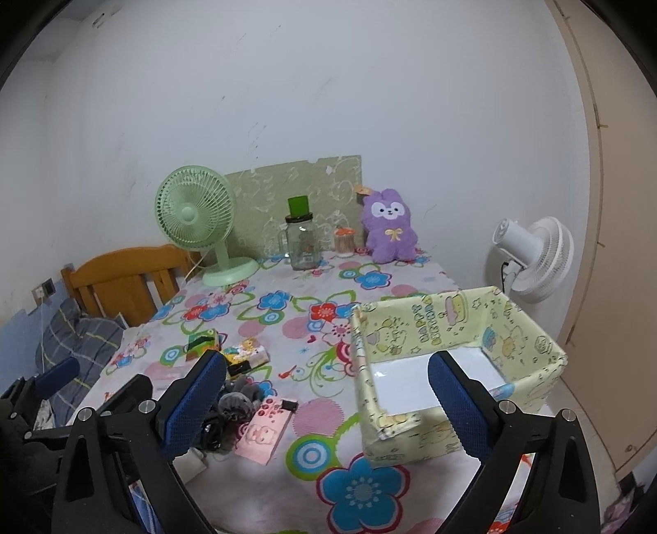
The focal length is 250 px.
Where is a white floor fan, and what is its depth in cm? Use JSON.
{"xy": [534, 254], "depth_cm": 55.7}
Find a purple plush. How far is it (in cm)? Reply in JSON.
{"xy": [388, 226], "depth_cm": 61.7}
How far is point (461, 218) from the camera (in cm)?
71.9
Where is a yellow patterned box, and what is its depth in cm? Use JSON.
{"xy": [404, 380], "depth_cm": 27.7}
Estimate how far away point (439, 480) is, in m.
0.161
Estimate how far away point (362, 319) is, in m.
0.275
